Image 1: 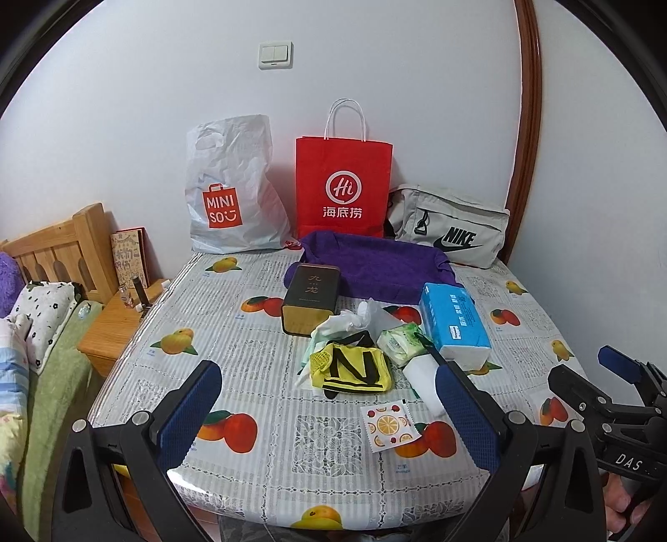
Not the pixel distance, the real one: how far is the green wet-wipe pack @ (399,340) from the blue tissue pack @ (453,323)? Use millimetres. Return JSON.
{"answer_mm": 90}
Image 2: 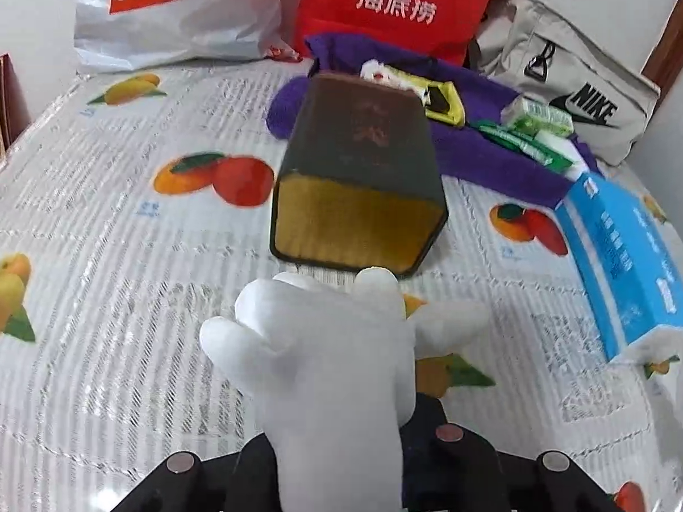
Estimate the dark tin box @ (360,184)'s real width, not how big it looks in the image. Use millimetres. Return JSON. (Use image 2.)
{"answer_mm": 76}
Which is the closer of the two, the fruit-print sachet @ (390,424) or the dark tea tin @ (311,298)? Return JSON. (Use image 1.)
{"answer": "fruit-print sachet"}
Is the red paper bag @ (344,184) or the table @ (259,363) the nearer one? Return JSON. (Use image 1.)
{"answer": "table"}
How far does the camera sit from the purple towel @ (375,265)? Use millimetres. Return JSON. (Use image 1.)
{"answer_mm": 589}
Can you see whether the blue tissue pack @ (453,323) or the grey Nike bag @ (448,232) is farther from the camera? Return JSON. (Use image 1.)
{"answer": "grey Nike bag"}
